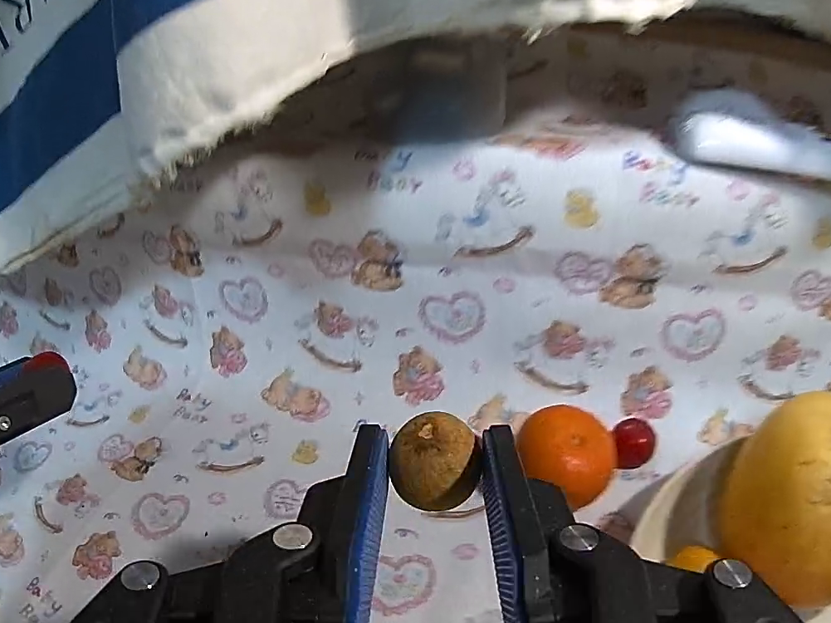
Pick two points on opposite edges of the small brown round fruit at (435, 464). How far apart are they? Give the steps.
Real span ≈ 2.4 cm
Edge pixels: (435, 412), (435, 510)
Span in the image = 510 − 412 = 98 px
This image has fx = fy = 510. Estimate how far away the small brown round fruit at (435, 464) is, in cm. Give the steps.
Distance from the camera = focal length × real span ÷ span in the image = 510 × 2.4 ÷ 98 = 12.5 cm
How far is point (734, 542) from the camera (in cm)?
15.7
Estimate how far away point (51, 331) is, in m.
0.346
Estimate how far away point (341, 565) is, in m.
0.073
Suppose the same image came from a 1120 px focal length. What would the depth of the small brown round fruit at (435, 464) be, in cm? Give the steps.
Distance from the camera = focal length × real span ÷ span in the image = 1120 × 2.4 ÷ 98 = 27.4 cm
